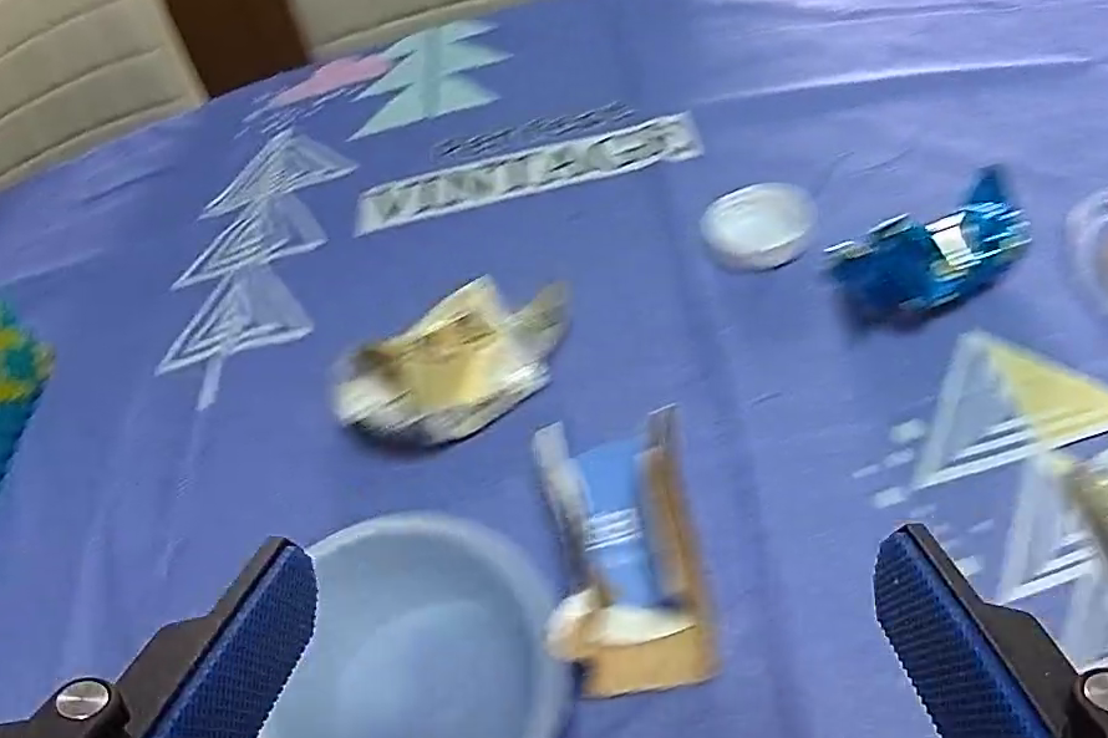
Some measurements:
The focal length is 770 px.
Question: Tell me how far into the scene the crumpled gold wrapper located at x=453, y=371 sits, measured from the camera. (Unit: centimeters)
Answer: 26.9 centimeters

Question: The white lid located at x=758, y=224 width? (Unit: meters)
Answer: 0.047 meters

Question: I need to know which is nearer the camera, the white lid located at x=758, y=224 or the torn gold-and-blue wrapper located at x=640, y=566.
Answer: The torn gold-and-blue wrapper

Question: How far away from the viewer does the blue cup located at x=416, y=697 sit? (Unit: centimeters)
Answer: 20.3 centimeters

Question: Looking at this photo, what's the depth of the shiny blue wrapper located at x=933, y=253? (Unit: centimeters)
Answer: 25.2 centimeters

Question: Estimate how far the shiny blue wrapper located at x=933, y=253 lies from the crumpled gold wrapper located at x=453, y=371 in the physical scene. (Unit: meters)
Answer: 0.176 meters

